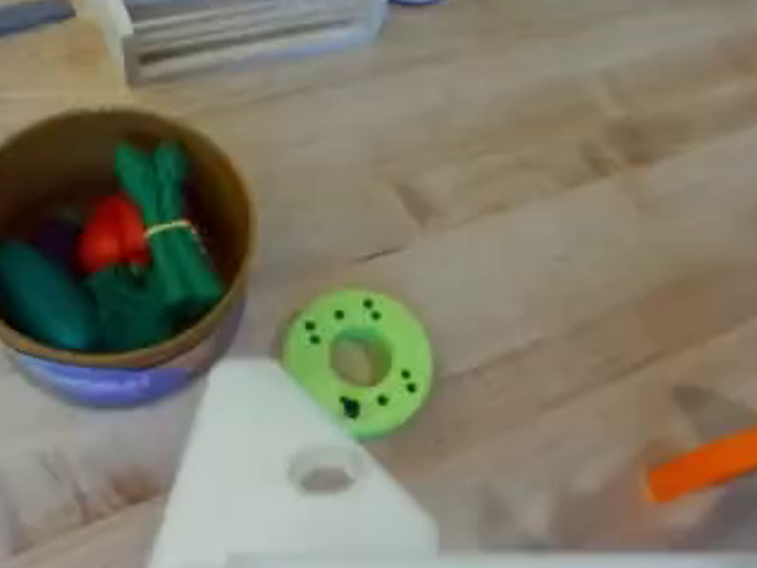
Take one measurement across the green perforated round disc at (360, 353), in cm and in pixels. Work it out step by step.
Physical size: about 8.8 cm
Edges: (310, 303), (416, 409)
Size in the image = sqrt((416 - 310)^2 + (409 - 303)^2) = 150 px
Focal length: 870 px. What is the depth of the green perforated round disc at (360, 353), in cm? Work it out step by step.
Distance from the camera = focal length * physical size / size in the image = 870 * 8.8 / 150 = 51.0 cm
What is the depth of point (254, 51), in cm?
59.8
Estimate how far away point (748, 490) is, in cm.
54.9
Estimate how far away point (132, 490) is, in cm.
45.6
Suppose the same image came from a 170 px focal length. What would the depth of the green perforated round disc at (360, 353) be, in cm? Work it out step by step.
Distance from the camera = focal length * physical size / size in the image = 170 * 8.8 / 150 = 10.0 cm
